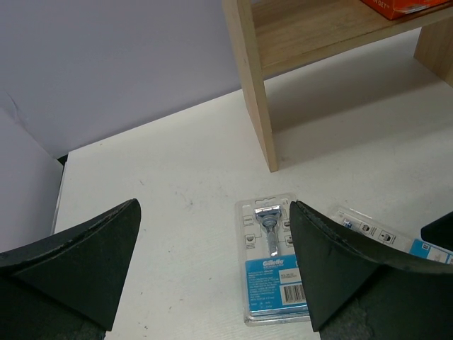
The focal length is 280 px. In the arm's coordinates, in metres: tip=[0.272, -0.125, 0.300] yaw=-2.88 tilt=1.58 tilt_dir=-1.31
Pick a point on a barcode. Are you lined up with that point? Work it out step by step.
Barcode: pixel (293, 294)
Going straight down, the gripper lands at: (272, 322)
Gap right in the image ≈ 0.032 m
Gap up in the image ≈ 0.029 m
Image right, in the arm's axes = (cos(yaw), sin(yaw)) = (cos(-2.88), sin(-2.88)) = (-0.966, -0.259)
Image up, in the arm's axes = (-sin(yaw), cos(yaw)) = (0.259, -0.966)
Move = gap right * image right + gap up * image up = 0.032 * (-0.966, -0.259) + 0.029 * (0.259, -0.966) = (-0.023, -0.036) m
Target = tip + move = (0.272, -0.125) + (-0.023, -0.036) = (0.249, -0.161) m
Length of the move = sqrt((-0.023)^2 + (-0.036)^2) = 0.043 m
Lined up (within 0.02 m)? 0.043 >= 0.02, so no
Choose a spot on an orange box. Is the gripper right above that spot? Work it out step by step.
Orange box: pixel (392, 10)
Going straight down, the gripper lands at: (272, 322)
Gap right in the image ≈ 0.194 m
Gap up in the image ≈ 0.285 m
Image right, in the arm's axes = (cos(yaw), sin(yaw)) = (cos(-2.88), sin(-2.88)) = (-0.966, -0.259)
Image up, in the arm's axes = (-sin(yaw), cos(yaw)) = (0.259, -0.966)
Move = gap right * image right + gap up * image up = 0.194 * (-0.966, -0.259) + 0.285 * (0.259, -0.966) = (-0.114, -0.326) m
Target = tip + move = (0.272, -0.125) + (-0.114, -0.326) = (0.158, -0.451) m
Length of the move = sqrt((-0.114)^2 + (-0.326)^2) = 0.345 m
Lined up (within 0.02 m)? 0.345 >= 0.02, so no
